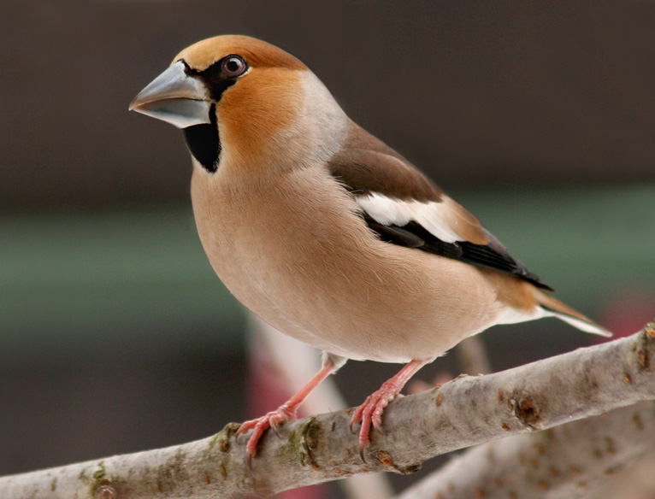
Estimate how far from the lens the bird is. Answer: roughly 32.6 centimeters
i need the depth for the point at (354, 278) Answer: roughly 32.3 centimeters
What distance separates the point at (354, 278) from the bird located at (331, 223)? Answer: roughly 1.8 centimeters
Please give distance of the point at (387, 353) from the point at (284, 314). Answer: roughly 3.6 centimeters
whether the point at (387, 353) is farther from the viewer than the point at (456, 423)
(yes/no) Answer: yes
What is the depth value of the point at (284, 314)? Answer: roughly 32.6 centimeters
